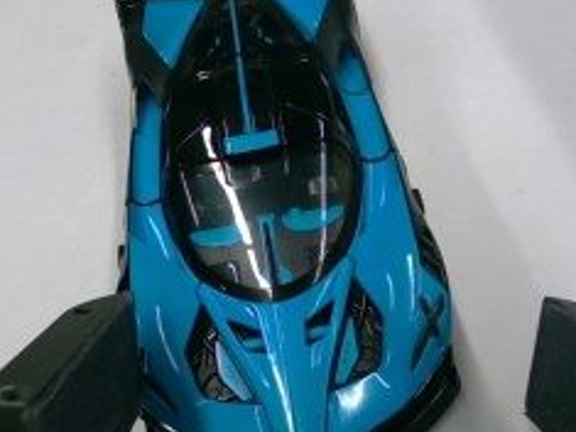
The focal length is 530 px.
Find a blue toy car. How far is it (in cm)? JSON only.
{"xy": [288, 278], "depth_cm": 10.8}
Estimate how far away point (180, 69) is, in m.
0.130
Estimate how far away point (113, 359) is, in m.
0.080
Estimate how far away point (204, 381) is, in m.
0.103
